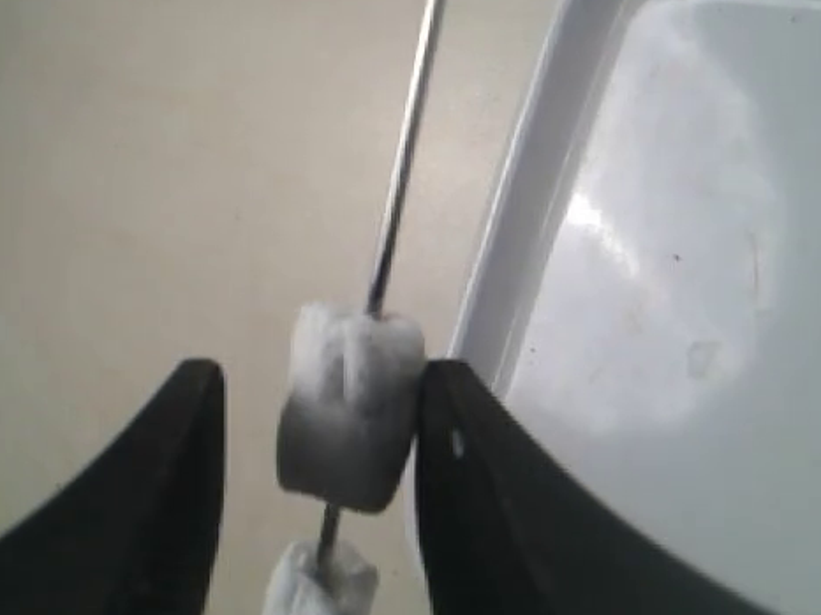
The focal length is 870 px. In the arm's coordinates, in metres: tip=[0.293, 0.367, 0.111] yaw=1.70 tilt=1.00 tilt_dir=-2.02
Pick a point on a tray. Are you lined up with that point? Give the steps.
Tray: at (675, 316)
Where the gripper would land if lowered vertically: (322, 419)
Gap right in the picture ≈ -0.015 m, ignoring height (the point only appears right of the landing spot because of the viewpoint)
Gap up in the picture ≈ 0.014 m
Picture right, in the arm's axes = (cos(yaw), sin(yaw)) = (cos(1.70), sin(1.70)) = (-0.129, 0.992)
Picture up, in the arm's axes = (-sin(yaw), cos(yaw)) = (-0.992, -0.129)
Move = gap right * picture right + gap up * picture up = -0.015 * (-0.129, 0.992) + 0.014 * (-0.992, -0.129) = (-0.012, -0.017) m
Target = tip + move = (0.293, 0.367) + (-0.012, -0.017) = (0.281, 0.350) m
Length of the move = sqrt((-0.012)^2 + (-0.017)^2) = 0.021 m
Lined up (within 0.02 m)? 0.021 >= 0.02, so no
